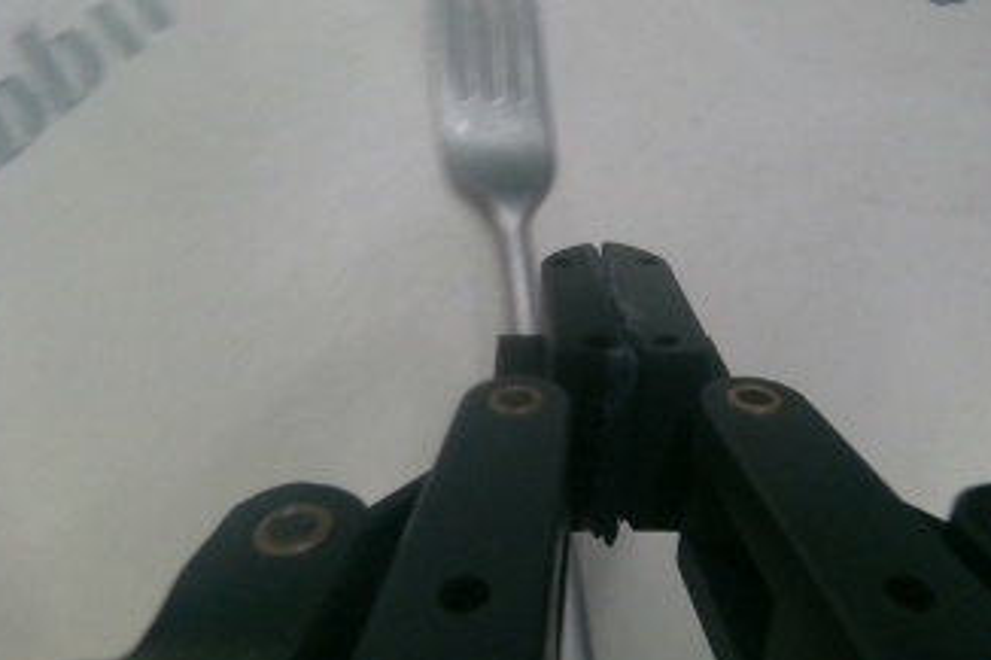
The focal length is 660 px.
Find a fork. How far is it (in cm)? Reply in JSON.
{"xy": [497, 129], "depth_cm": 13.8}
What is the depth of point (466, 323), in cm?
12.8
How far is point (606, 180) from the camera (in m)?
0.14
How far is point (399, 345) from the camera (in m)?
0.12
